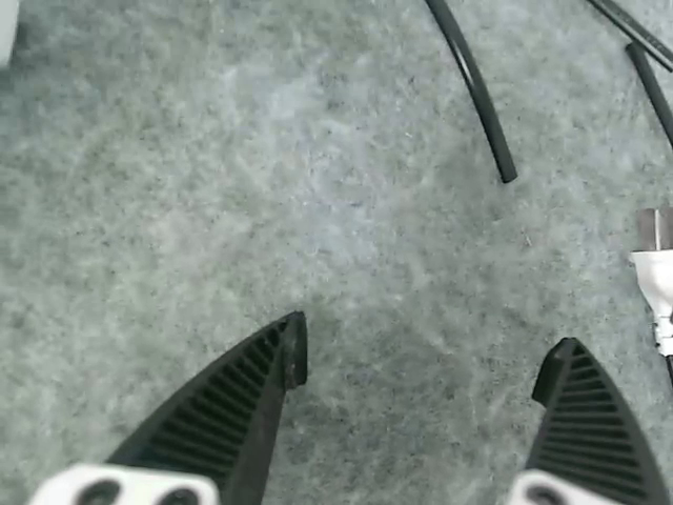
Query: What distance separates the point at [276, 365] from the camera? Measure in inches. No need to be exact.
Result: 4 in.
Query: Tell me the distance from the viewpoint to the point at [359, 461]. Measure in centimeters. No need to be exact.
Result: 14 cm.
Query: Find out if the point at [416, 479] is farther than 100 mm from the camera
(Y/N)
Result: Y.
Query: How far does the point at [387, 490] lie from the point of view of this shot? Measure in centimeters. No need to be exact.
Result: 14 cm.
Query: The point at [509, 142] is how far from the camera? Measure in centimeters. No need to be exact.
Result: 17 cm.
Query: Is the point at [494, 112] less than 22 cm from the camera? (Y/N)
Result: Y.
